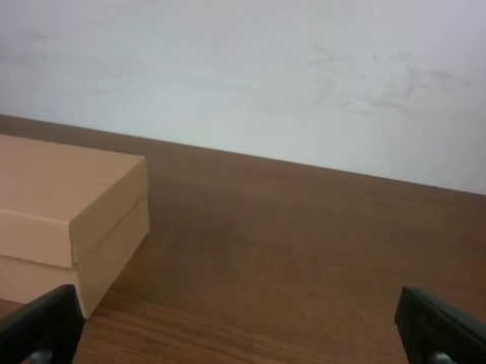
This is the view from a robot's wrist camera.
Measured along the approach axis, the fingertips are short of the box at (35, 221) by 13.1 cm.
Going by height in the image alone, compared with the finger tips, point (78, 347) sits lower.
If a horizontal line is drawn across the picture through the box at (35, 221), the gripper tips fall below it.
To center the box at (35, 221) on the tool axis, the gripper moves 15.0 cm left and 5.5 cm down.
